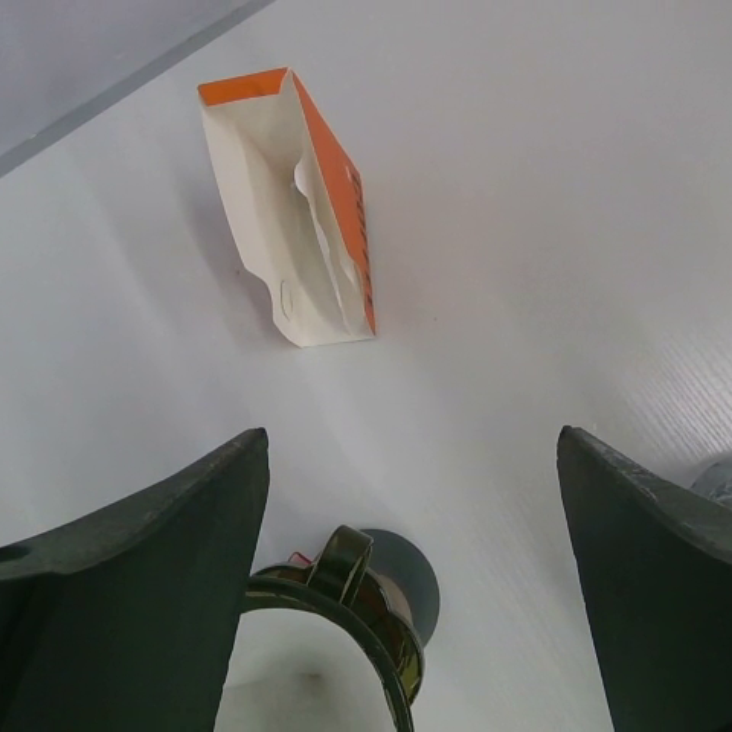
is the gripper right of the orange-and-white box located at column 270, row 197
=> yes
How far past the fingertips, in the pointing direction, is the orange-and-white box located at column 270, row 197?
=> The approach depth from the fingertips to the orange-and-white box located at column 270, row 197 is about 24.5 cm.
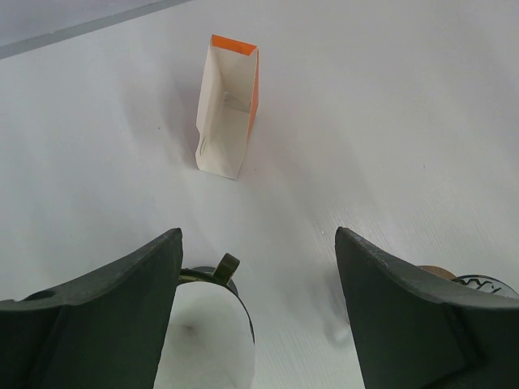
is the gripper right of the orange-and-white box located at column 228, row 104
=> yes
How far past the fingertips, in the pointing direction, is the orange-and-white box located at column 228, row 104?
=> The approach depth from the fingertips to the orange-and-white box located at column 228, row 104 is about 31.6 cm.
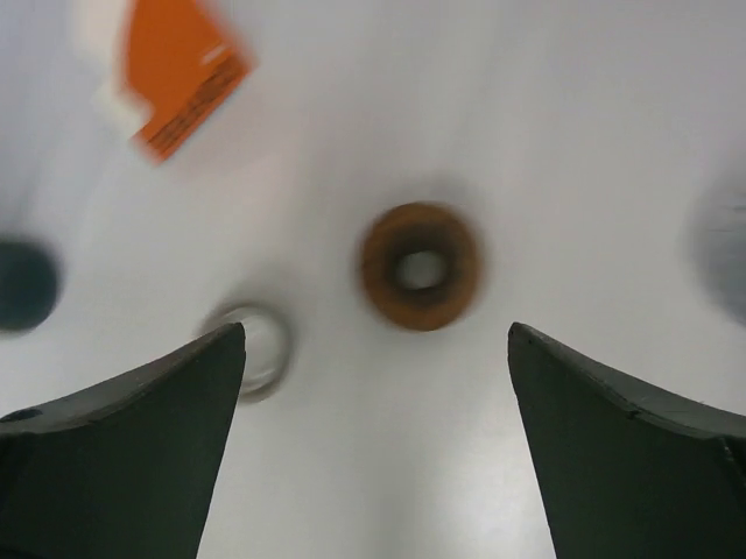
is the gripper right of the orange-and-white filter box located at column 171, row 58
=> yes
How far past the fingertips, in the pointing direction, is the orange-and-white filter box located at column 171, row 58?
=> The approach depth from the fingertips to the orange-and-white filter box located at column 171, row 58 is about 27.1 cm.
